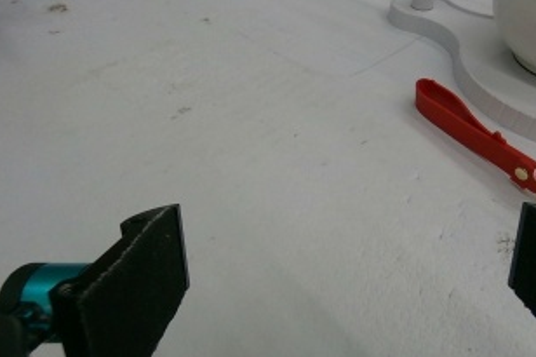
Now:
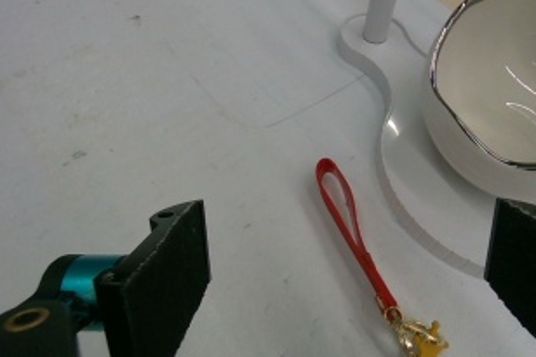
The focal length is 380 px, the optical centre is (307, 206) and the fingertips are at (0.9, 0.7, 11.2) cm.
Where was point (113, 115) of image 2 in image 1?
[208, 81]
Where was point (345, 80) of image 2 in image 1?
[406, 41]
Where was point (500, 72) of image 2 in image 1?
out of view
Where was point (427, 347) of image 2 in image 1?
out of view
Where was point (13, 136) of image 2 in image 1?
[118, 104]
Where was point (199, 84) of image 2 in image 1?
[278, 54]
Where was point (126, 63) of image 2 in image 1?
[207, 48]
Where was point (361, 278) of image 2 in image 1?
[488, 167]
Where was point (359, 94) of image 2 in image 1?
[423, 48]
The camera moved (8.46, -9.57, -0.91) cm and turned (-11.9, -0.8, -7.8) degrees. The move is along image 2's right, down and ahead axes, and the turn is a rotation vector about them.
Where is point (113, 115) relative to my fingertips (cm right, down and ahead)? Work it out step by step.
Same point in image 1: (208, 81)
Lens distortion: small
Without the rotation = (208, 81) rotated by (11.9, 0.8, 7.8) degrees = (229, -27)
Parallax in y = -27 − 115 = -142 px
Pixels from centre = -27 − 206 = -233 px
Depth = (focal length × move down − pixels from centre × move ahead) ÷ parallax = (380 × (-9.57) − (-233) × (-0.91)) ÷ (-142) = (-3636.6 − 212.03) ÷ (-142) = -3848.63 ÷ (-142) = 27.1 cm
Right of the camera = (x − centre x) × depth ÷ focal length = (113 − 307) × 27.1 ÷ 380 = -13.8 cm
Down from the camera = (y − centre y) × depth ÷ focal length = (115 − 206) × 27.1 ÷ 380 = -6.5 cm
From the fingertips = (right, down, depth) − fingertips = (-13.8, -6.5, 27.1) − (0.9, 0.7, 11.2) = (-14.7, -7.2, 15.9) cm
Between the fingers? no
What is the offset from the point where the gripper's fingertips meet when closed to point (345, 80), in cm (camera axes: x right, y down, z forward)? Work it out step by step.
Same point in image 1: (406, 41)
Lens distortion: small
Without the rotation = (406, 41) rotated by (11.9, 0.8, 7.8) degrees = (454, -46)
Parallax in y = -46 − 80 = -126 px
Pixels from centre = -46 − 206 = -252 px
Depth = (focal length × move down − pixels from centre × move ahead) ÷ parallax = (380 × (-9.57) − (-252) × (-0.91)) ÷ (-126) = (-3636.6 − 229.32) ÷ (-126) = -3865.92 ÷ (-126) = 30.7 cm
Right of the camera = (x − centre x) × depth ÷ focal length = (345 − 307) × 30.7 ÷ 380 = 3.1 cm
Down from the camera = (y − centre y) × depth ÷ focal length = (80 − 206) × 30.7 ÷ 380 = -10.2 cm
From the fingertips = (right, down, depth) − fingertips = (3.1, -10.2, 30.7) − (0.9, 0.7, 11.2) = (2.2, -10.9, 19.5) cm
Between the fingers? no
